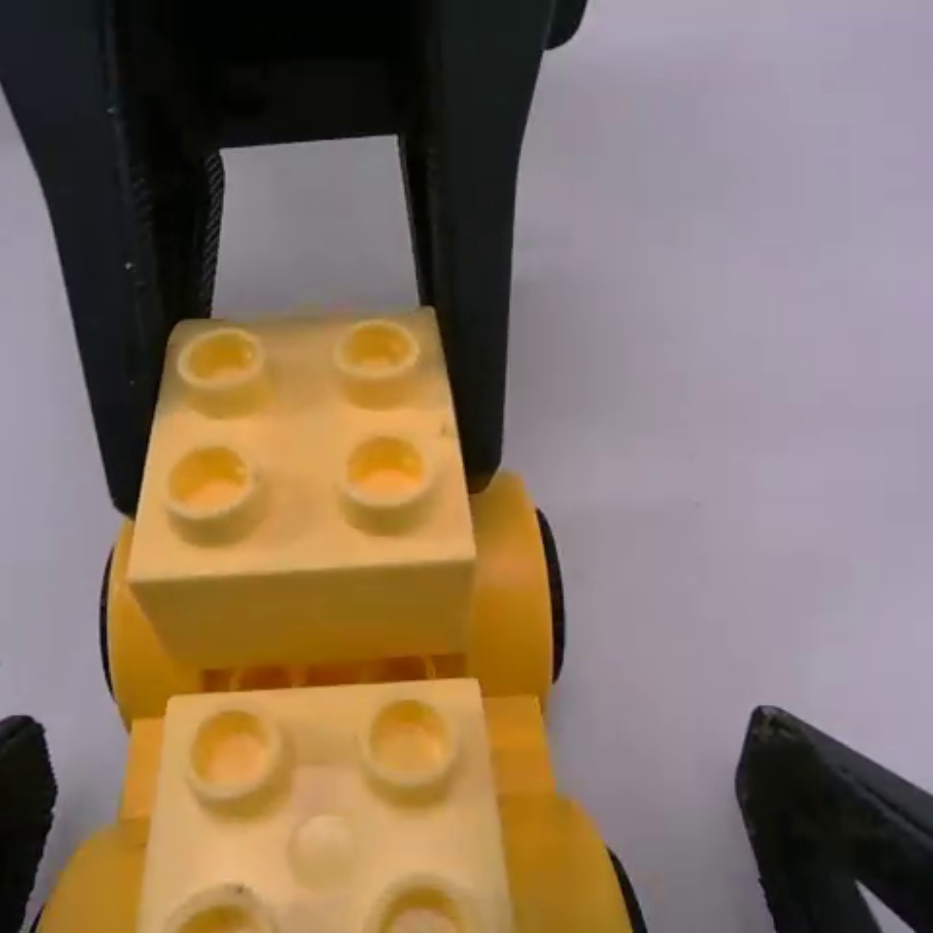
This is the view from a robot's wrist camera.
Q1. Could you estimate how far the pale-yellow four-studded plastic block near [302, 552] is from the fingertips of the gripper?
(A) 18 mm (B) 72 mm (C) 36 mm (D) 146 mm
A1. C

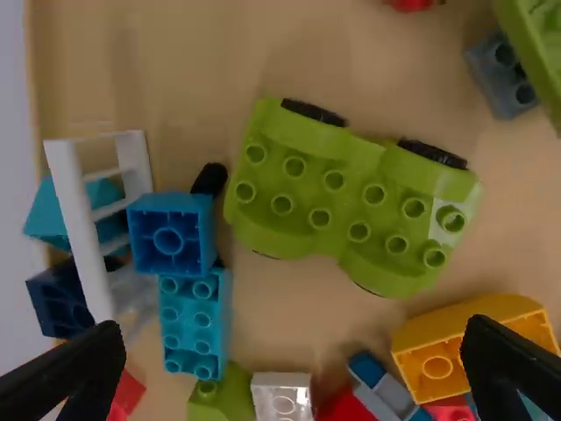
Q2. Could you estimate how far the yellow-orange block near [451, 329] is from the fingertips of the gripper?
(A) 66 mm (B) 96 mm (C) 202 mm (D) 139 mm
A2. B

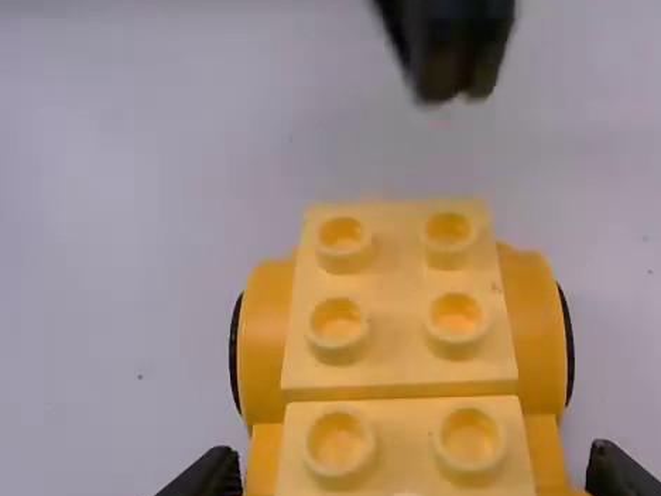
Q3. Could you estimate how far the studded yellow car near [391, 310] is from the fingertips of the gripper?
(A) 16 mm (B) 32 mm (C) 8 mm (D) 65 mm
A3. B

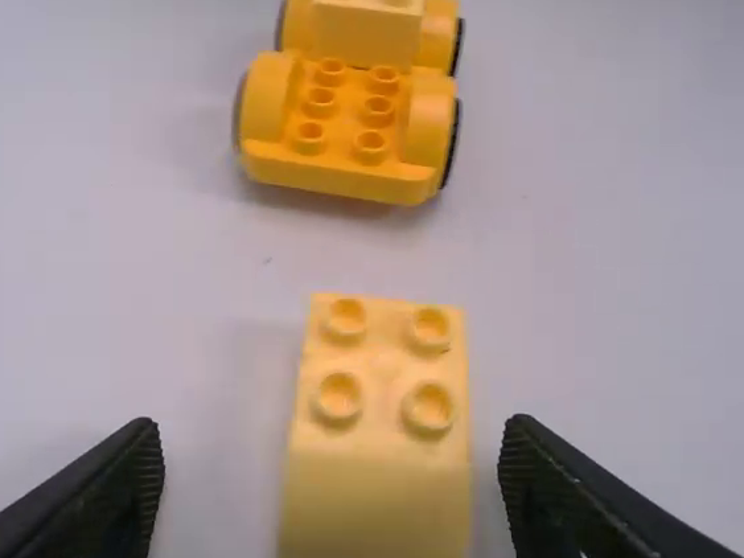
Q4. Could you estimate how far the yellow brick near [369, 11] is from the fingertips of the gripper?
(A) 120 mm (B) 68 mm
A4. A

